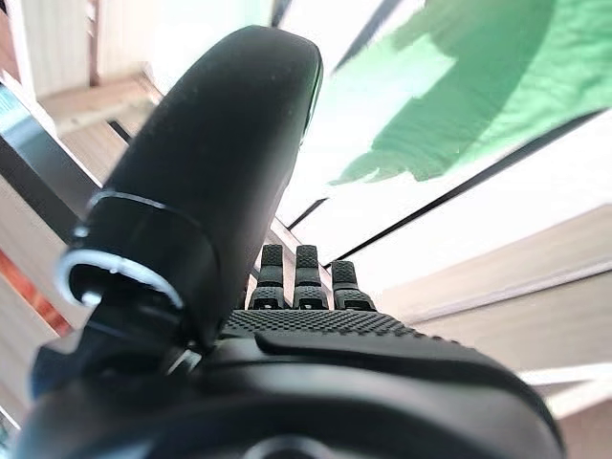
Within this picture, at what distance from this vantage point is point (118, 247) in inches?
1.97

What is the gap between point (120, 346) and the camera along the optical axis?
0.05 meters

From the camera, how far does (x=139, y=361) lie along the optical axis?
0.162 ft

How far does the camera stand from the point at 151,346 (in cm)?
5.0

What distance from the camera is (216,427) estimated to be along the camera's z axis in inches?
1.70

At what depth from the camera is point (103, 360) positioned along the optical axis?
4.9cm

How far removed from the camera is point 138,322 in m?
0.05

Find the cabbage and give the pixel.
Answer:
[459, 86]

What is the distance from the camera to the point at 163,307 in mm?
54
